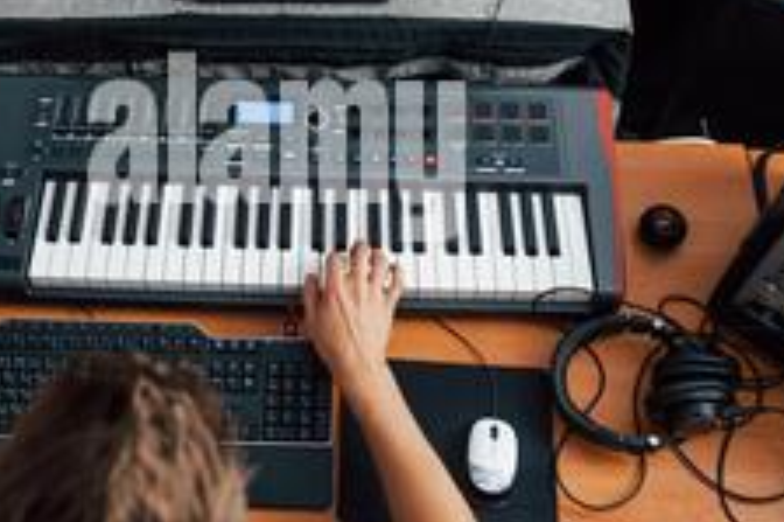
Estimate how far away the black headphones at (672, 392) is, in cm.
127.3
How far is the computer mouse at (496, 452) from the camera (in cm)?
125.4
